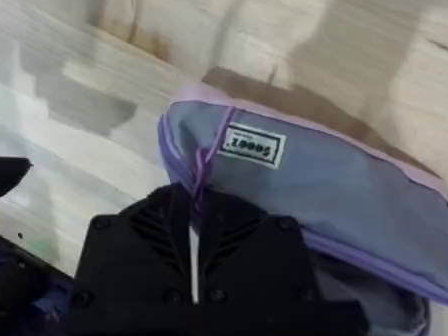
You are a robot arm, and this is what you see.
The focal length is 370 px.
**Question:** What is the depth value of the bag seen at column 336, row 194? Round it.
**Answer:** It's about 21 cm away.

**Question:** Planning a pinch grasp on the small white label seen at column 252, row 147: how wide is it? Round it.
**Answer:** My estimate is 2 cm.

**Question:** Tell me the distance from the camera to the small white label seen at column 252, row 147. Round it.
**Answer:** I'd estimate 22 cm.

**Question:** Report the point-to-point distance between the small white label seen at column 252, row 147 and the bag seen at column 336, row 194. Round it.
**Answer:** Approximately 6 cm.

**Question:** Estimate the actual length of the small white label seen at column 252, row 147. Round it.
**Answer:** It's 4 cm long.

